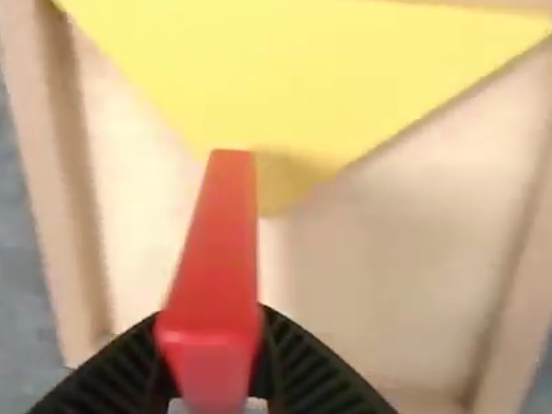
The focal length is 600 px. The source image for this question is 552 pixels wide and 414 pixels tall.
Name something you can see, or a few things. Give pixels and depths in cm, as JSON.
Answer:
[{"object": "yellow triangle", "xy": [289, 52], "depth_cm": 12.1}]

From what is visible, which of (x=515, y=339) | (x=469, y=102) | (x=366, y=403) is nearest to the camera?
(x=366, y=403)

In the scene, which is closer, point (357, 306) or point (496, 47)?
point (496, 47)

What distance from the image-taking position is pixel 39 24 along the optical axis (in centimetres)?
12.7

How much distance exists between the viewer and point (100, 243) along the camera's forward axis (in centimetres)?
15.6

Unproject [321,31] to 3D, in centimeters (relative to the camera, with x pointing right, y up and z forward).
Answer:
(0.9, 3.4, 11.8)

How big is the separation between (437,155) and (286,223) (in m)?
0.04

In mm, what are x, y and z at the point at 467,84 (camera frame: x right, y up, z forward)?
(36, 23, 117)

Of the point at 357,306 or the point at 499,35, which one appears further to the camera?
the point at 357,306

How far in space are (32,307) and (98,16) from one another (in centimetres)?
9.4

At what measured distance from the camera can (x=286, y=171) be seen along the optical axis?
0.13 metres

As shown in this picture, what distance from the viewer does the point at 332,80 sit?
12.2 centimetres

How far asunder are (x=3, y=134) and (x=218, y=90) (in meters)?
0.06

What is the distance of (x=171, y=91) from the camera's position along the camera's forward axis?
129mm

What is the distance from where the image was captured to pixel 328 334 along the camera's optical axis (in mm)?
157

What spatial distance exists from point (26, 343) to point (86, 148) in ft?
0.26

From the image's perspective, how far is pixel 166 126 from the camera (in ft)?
0.45

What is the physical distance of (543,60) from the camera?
4.55 inches
